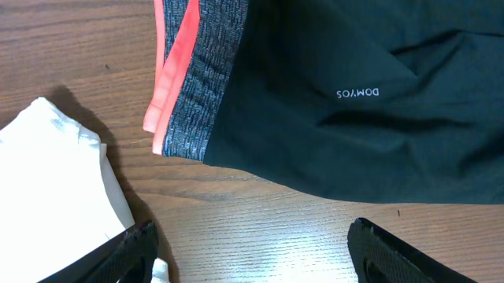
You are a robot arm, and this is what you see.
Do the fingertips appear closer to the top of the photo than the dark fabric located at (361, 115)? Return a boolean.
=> false
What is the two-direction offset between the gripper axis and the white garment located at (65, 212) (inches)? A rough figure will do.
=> left: 6in, then down: 3in
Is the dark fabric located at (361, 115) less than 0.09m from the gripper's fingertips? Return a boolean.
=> false
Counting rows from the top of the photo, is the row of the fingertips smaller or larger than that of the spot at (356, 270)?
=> smaller
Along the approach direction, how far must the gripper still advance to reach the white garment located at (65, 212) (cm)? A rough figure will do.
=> about 10cm
